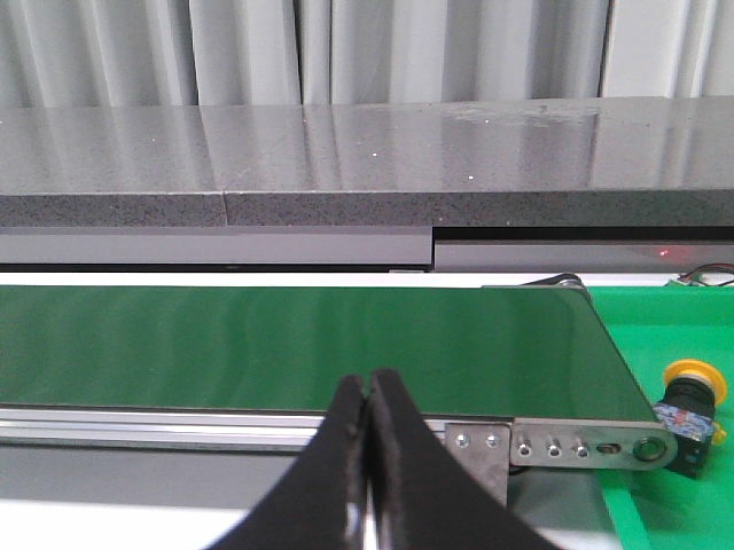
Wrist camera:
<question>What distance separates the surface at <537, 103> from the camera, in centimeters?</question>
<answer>102.8</answer>
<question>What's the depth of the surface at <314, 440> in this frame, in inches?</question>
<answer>3.4</answer>
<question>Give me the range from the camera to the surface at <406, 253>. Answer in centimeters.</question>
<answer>60.8</answer>
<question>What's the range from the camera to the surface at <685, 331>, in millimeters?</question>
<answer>475</answer>
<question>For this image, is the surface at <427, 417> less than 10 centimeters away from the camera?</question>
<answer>No.</answer>
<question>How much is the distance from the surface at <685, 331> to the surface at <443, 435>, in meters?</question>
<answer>0.290</answer>
